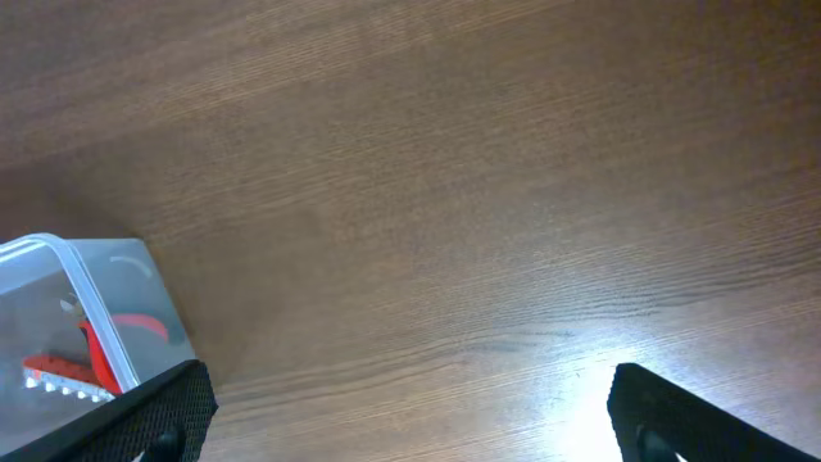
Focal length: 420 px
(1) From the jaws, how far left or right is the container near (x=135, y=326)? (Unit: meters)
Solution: Left: 0.203 m.
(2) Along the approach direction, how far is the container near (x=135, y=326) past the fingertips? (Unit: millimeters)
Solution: 176 mm.
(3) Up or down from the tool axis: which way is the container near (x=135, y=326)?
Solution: Down.
